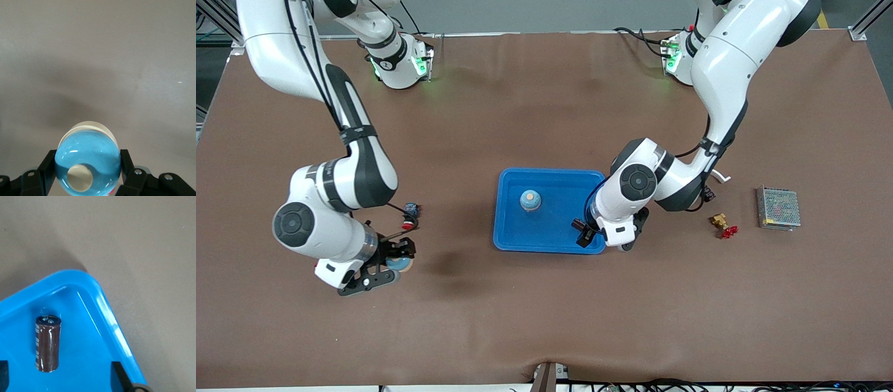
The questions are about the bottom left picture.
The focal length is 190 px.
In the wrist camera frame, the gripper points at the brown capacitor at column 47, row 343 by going up.
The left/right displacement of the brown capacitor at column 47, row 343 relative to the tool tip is 1.7 cm to the left.
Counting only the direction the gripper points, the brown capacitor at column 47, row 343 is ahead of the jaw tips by 4.8 cm.
